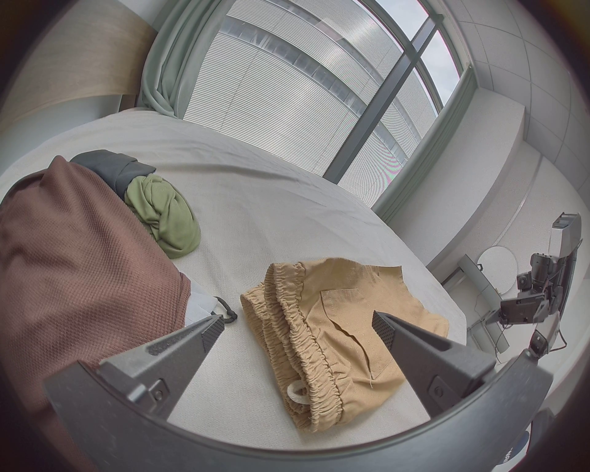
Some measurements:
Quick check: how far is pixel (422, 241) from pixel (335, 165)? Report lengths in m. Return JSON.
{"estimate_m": 1.43}

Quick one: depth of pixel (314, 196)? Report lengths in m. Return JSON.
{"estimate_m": 0.64}

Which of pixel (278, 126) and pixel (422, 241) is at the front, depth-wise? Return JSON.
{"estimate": "pixel (278, 126)"}

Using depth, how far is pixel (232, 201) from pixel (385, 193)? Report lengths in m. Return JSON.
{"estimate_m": 1.87}

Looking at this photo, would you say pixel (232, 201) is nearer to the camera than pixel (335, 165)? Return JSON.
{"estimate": true}

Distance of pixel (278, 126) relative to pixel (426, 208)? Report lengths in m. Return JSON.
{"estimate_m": 1.91}

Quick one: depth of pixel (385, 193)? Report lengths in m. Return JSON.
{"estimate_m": 1.68}

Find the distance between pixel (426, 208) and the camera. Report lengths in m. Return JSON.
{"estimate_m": 1.62}

